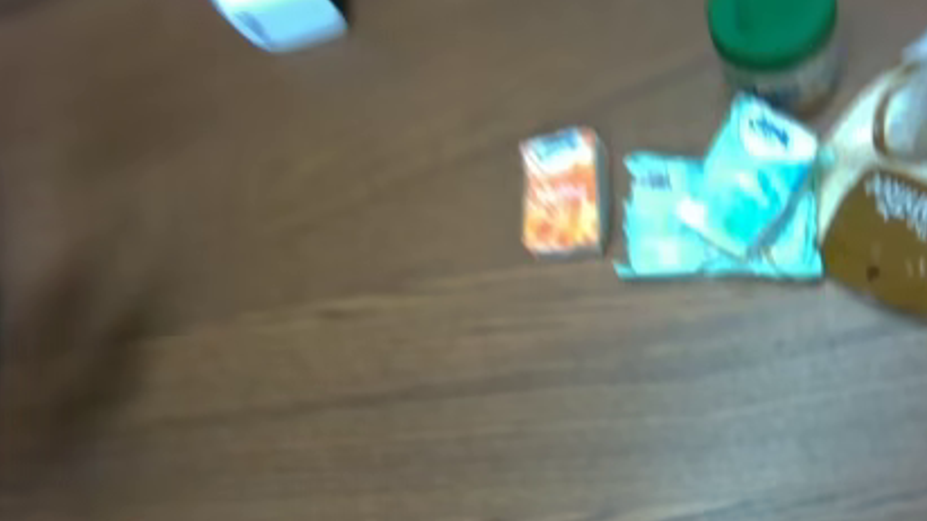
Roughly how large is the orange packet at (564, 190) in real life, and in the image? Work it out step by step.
Real span ≈ 8.2 cm
Edges: (564, 129), (564, 255)
Span in the image = 255 - 129 = 126 px
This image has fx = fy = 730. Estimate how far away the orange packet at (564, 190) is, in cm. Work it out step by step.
Distance = focal length · real span / span in the image = 730 · 8.2 / 126 = 47.5 cm
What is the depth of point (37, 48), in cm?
73.8
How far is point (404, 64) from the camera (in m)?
0.56
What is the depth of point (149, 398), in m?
0.59
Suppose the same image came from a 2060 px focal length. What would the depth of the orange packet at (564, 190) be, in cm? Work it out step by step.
Distance = focal length · real span / span in the image = 2060 · 8.2 / 126 = 134.1 cm
